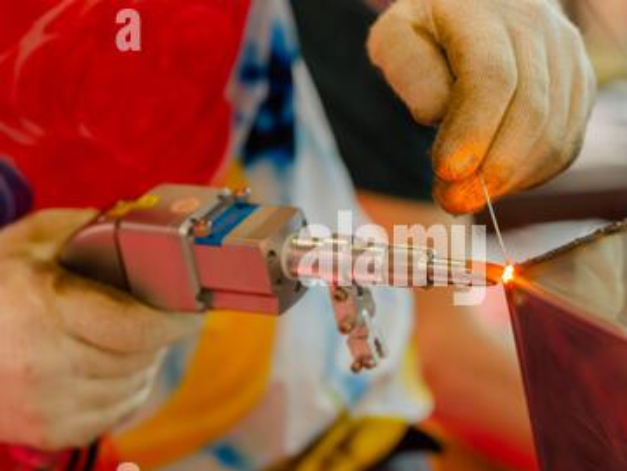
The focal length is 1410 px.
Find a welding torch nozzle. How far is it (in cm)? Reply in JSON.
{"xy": [377, 264], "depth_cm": 76.0}
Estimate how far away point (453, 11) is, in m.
0.85
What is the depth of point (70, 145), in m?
0.94
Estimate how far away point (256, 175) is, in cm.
105.3
